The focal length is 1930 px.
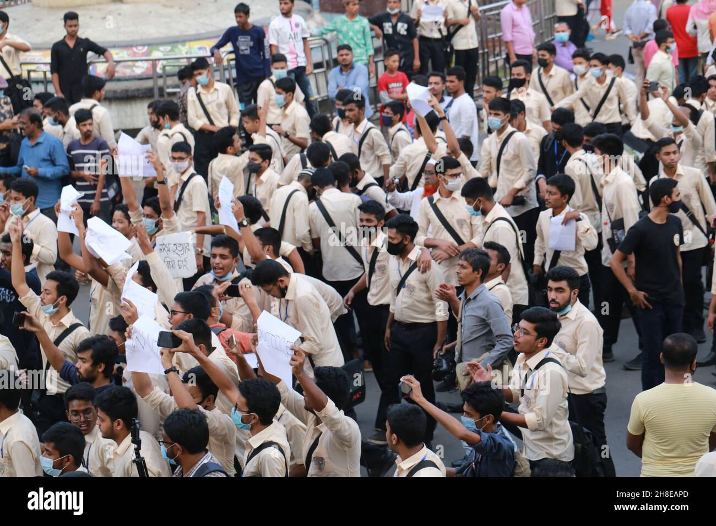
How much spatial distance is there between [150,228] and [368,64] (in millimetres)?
10687

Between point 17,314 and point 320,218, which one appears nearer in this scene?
point 17,314

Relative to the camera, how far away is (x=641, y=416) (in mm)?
10430

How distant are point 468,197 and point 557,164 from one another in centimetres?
449

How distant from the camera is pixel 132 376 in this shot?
11.2 meters

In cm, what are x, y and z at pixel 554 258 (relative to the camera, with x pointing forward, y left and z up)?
(1614, -165, 4)

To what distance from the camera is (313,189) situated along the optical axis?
17.5 m

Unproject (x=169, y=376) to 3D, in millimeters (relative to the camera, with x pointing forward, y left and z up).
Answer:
(11094, 1084, -655)

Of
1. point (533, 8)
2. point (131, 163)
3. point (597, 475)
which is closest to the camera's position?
point (597, 475)

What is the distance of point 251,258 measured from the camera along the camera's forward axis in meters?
14.9

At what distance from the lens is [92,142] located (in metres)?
21.3

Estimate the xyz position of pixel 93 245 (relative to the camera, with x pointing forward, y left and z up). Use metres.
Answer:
(13.31, 1.83, 0.12)

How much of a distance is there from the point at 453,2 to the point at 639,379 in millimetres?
12597

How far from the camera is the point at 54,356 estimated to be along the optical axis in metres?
12.8

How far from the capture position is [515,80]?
22.8m

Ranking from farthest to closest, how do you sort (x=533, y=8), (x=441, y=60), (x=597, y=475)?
1. (x=533, y=8)
2. (x=441, y=60)
3. (x=597, y=475)

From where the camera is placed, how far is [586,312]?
41.7 feet

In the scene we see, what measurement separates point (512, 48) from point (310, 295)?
51.6 ft

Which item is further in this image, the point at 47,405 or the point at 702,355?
the point at 702,355

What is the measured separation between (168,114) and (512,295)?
21.7 feet

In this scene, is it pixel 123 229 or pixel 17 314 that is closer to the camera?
pixel 17 314

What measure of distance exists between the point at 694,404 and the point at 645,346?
187 inches

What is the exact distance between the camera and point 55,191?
2117 centimetres
